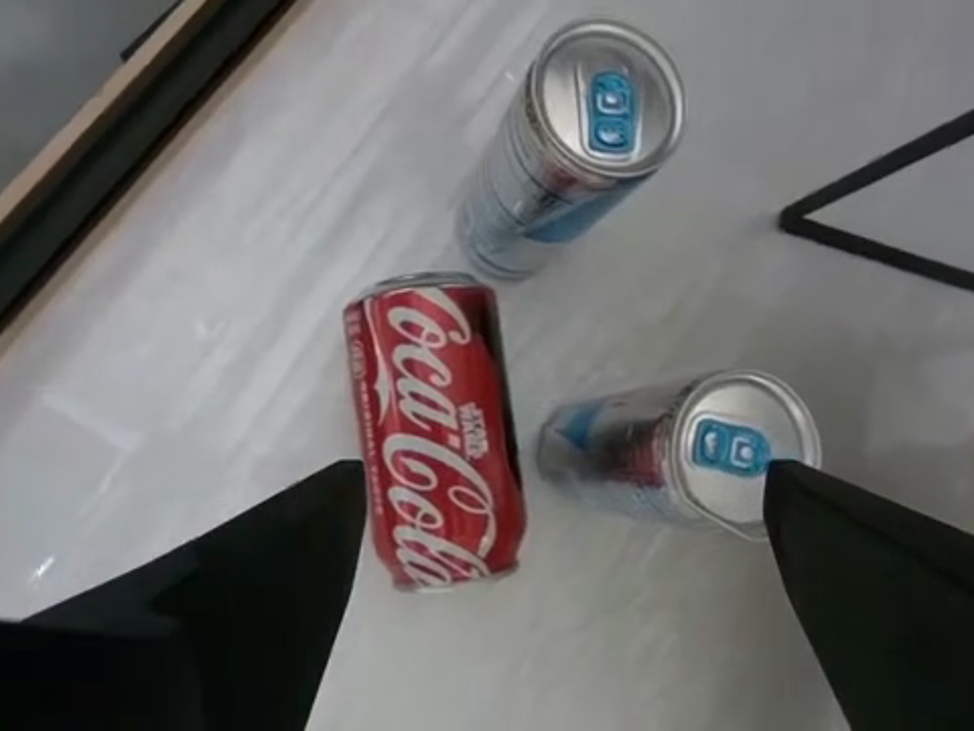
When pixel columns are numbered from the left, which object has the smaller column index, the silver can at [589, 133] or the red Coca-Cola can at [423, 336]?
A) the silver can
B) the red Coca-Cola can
B) the red Coca-Cola can

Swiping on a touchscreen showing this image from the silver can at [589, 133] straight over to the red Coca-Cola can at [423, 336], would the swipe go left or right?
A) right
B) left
B) left

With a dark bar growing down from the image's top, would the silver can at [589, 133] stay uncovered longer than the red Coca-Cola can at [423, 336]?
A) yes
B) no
B) no

